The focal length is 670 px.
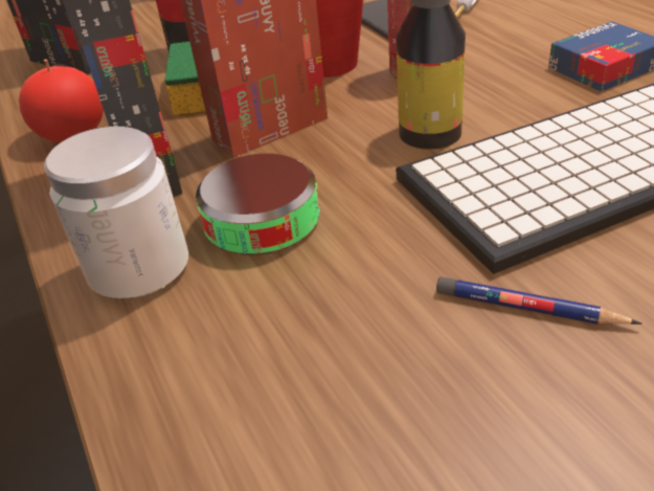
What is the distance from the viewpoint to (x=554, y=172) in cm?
48.5

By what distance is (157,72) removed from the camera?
72.3 centimetres

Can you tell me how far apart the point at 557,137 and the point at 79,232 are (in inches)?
14.06

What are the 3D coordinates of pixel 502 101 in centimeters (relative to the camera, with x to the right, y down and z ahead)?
(16.3, -13.4, 61.1)

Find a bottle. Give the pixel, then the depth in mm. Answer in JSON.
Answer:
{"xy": [430, 68], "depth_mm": 511}

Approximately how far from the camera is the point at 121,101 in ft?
1.57

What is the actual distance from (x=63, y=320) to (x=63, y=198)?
83 millimetres

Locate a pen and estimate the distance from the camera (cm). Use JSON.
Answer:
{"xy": [530, 302], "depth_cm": 39.5}

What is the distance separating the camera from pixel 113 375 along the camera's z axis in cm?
39.5

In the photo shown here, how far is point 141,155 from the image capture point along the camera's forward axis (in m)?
0.40

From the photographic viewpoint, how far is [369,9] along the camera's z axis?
2.610ft

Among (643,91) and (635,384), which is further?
(643,91)

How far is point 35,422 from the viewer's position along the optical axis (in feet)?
4.70

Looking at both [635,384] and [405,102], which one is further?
[405,102]

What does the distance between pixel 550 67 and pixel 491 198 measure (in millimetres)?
257

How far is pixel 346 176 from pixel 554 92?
229mm

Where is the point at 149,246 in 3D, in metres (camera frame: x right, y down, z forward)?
(-0.109, 0.001, 0.421)

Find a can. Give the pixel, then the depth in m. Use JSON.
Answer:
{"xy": [258, 203], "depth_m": 0.455}

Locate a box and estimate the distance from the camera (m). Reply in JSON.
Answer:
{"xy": [607, 56], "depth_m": 0.606}

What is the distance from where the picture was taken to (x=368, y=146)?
56.9cm
